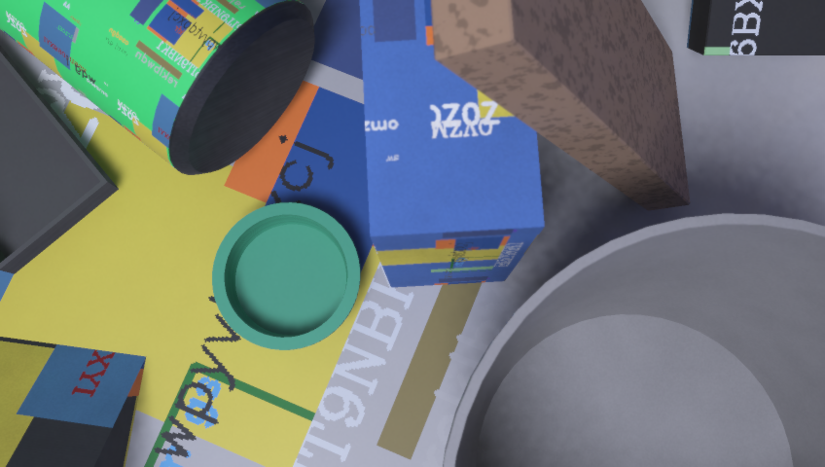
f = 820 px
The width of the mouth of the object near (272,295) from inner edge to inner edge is 46 millimeters.
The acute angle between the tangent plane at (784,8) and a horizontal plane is 31 deg.
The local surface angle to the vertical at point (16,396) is 52 deg.
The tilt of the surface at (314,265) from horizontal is 0 deg.
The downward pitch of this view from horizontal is 80 deg.
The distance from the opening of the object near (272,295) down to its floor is 11 millimeters.
